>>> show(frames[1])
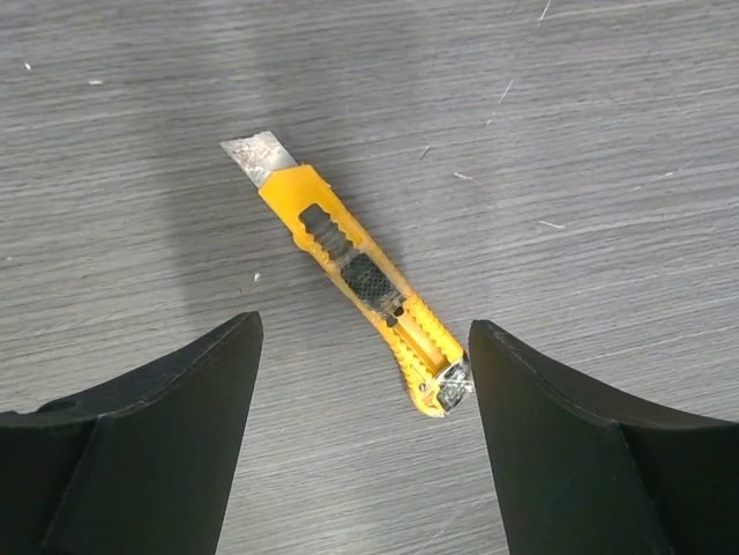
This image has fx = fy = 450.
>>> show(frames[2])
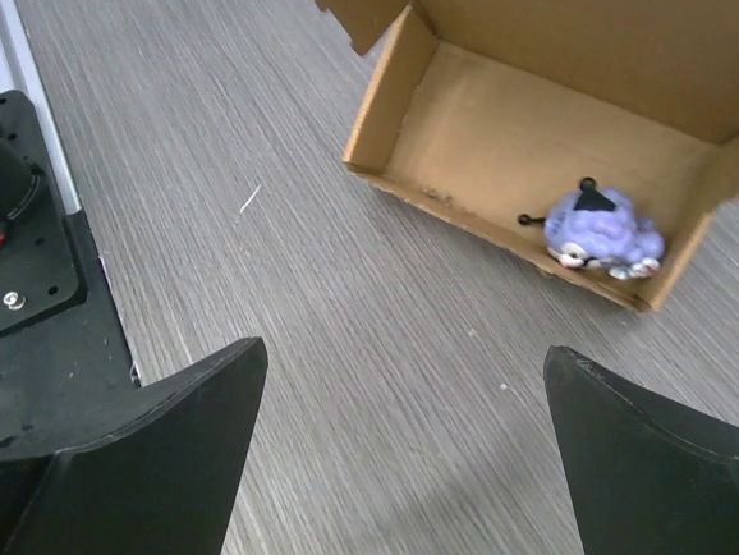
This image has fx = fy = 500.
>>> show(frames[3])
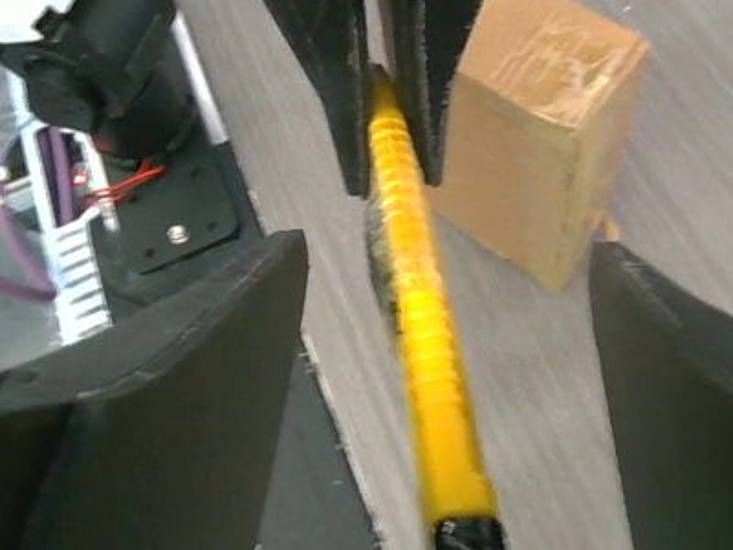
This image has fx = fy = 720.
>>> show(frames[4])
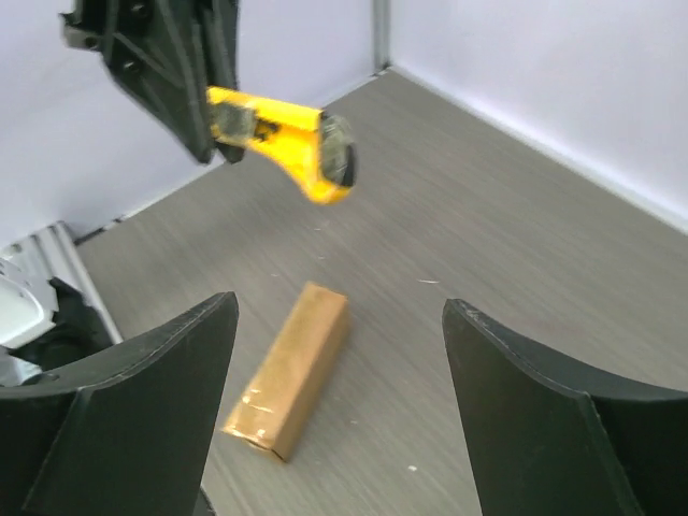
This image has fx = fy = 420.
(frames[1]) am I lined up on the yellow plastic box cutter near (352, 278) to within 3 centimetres yes
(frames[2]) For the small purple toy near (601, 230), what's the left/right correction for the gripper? 9.3 centimetres to the right, more or less.
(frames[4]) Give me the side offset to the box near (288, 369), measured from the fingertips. 5.5 centimetres to the left.
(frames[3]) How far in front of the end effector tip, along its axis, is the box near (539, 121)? The box near (539, 121): 9.9 centimetres.
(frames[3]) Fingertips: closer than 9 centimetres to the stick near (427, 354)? yes
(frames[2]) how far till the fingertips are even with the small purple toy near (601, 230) Approximately 9.5 centimetres.
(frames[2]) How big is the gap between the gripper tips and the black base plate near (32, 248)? Estimated at 28.3 centimetres.
